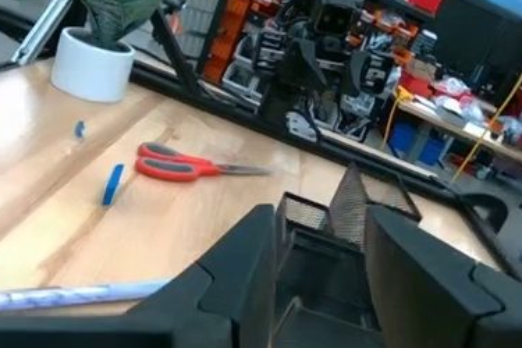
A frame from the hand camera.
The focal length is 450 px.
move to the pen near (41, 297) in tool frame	left by 15.4 cm / down by 12.8 cm / forward by 12.7 cm
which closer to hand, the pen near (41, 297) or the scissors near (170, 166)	pen
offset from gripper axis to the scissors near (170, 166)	left by 12.6 cm / down by 14.1 cm
